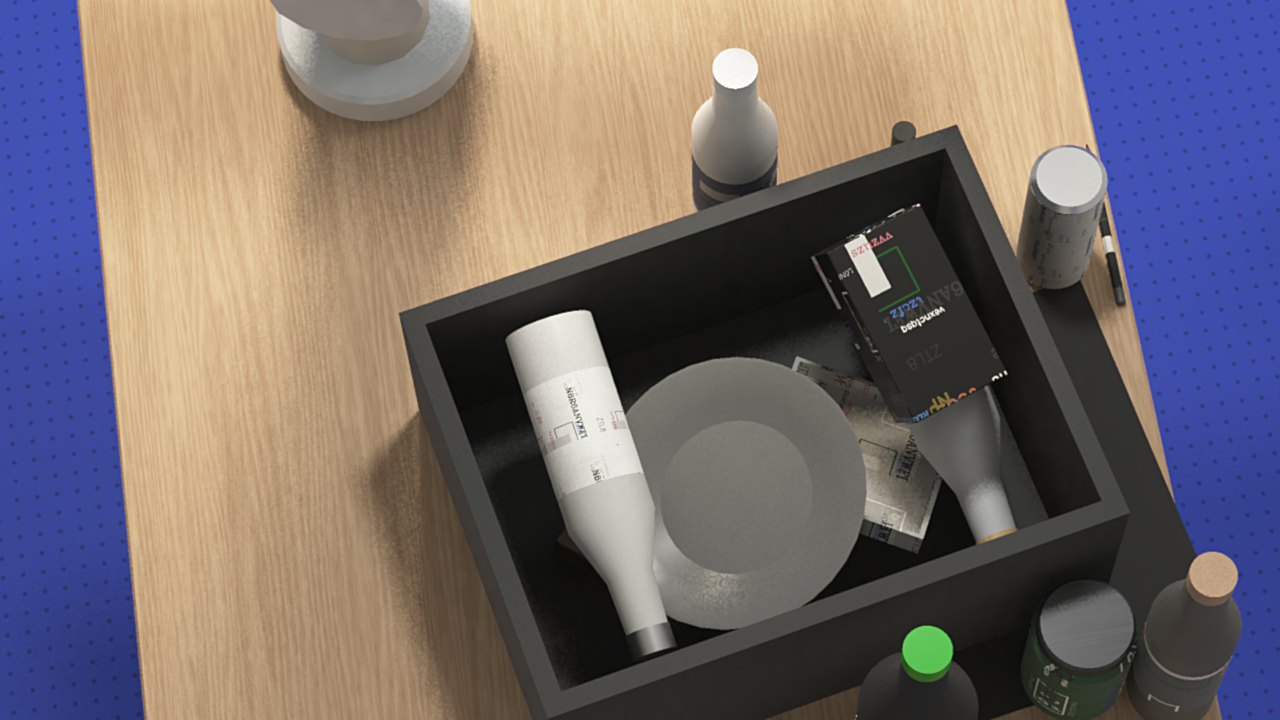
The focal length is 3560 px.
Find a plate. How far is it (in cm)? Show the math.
Location: (746, 489)
Opposite edges: (730, 358), (776, 615)
Span in the image = √((776 − 730)² + (615 − 358)²) = 261 px
True span ≈ 17.8 cm
Distance = focal length × true span ÷ span in the image = 3560 × 17.8 ÷ 261 = 242.8 cm
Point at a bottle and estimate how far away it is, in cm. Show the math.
Location: (1187, 643)
Opposite edges: (1145, 623), (1232, 654)
Span in the image = √((1232 − 1145)² + (654 − 623)²) = 92 px
True span ≈ 5.9 cm
Distance = focal length × true span ÷ span in the image = 3560 × 5.9 ÷ 92 = 228.3 cm
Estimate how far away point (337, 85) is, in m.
2.594
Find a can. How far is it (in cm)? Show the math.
Location: (1061, 216)
Opposite edges: (1024, 210), (1098, 223)
Span in the image = √((1098 − 1024)² + (223 − 210)²) = 75 px
True span ≈ 5.2 cm
Distance = focal length × true span ÷ span in the image = 3560 × 5.2 ÷ 75 = 246.8 cm
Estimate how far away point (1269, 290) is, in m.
3.452
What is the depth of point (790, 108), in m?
2.617
